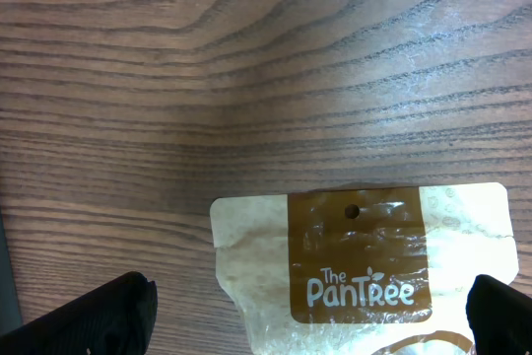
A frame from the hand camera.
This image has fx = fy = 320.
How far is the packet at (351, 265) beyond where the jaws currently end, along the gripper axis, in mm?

~55 millimetres.

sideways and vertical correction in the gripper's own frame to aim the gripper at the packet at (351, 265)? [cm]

Right 2.6 centimetres; down 3.8 centimetres.

